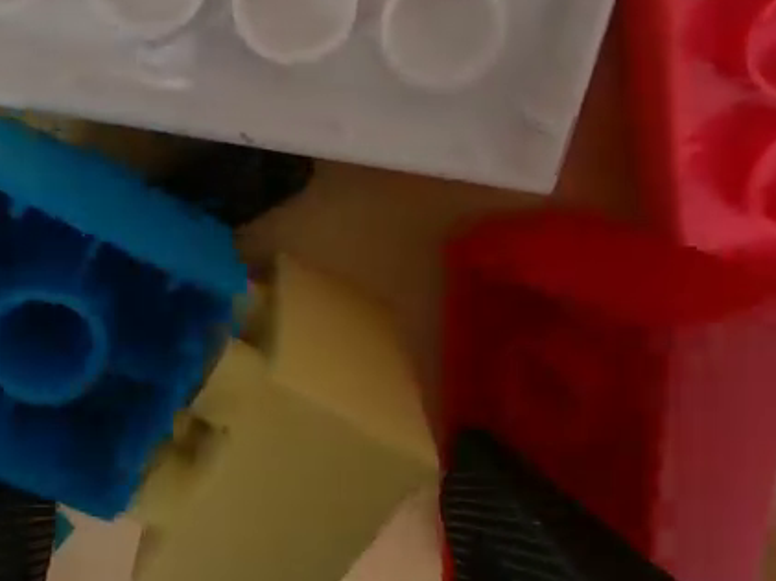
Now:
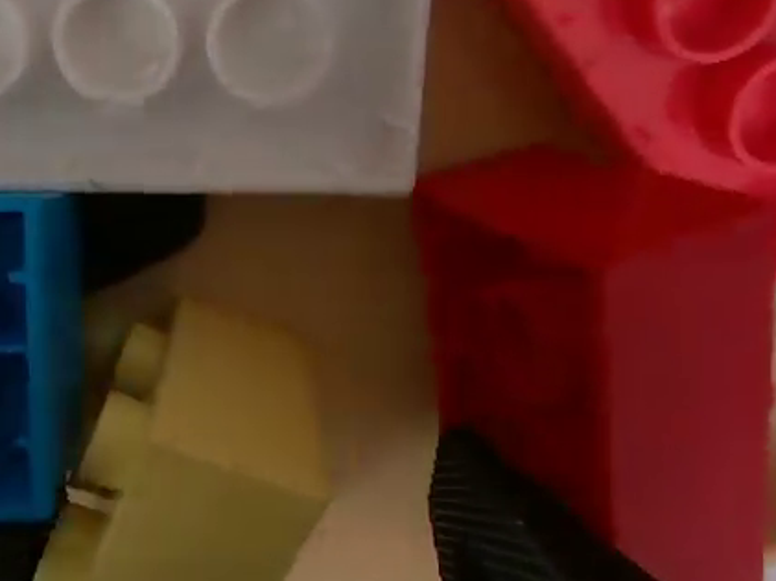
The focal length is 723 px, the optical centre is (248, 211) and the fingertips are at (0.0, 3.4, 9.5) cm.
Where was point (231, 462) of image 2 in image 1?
[345, 413]
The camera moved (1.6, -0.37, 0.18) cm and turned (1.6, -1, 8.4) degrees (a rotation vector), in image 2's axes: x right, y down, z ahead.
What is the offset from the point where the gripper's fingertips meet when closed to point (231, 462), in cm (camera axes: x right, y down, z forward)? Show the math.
Same point in image 1: (345, 413)
Lens distortion: small
With the camera's turn undone = (345, 413) rotated by (-1.6, 1, -8.4) degrees = (389, 418)
Disparity in x = 389 - 231 = 158 px
Pixels from centre = 389 - 248 = 141 px
Depth = (focal length * move right - pixels from centre * move ahead) / disparity = (723 * 1.6 - 141 * 0.18) / 158 = (1156.8 - 25.38) / 158 = 1131.42 / 158 = 7.2 cm
Right of the camera = (x - centre x) * depth / focal length = (231 - 248) * 7.2 / 723 = -0.2 cm
Down from the camera = (y - centre y) * depth / focal length = (462 - 211) * 7.2 / 723 = 2.5 cm
Offset = (right, down, depth) - fingertips = (-0.2, 2.5, 7.2) - (0.0, 3.4, 9.5) = (-0.2, -0.9, -2.3) cm
Would closing now pinch that exact spot? no
